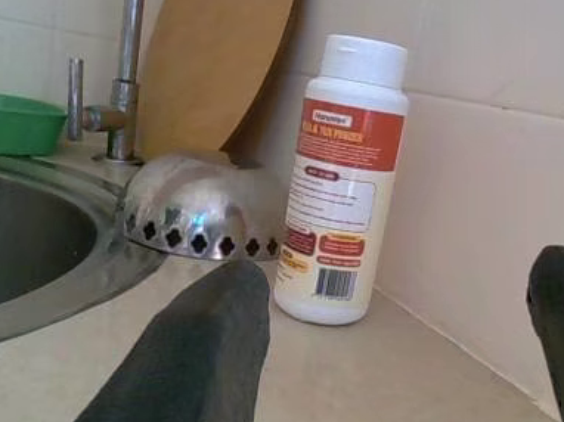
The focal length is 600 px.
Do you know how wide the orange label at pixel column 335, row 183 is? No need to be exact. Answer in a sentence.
The span of the orange label at pixel column 335, row 183 from edge to edge is 5cm.
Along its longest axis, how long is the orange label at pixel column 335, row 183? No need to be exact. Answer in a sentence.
The estimate for the length of the orange label at pixel column 335, row 183 is 9cm.
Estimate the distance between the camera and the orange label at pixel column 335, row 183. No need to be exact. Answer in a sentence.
The depth of the orange label at pixel column 335, row 183 is 28cm.
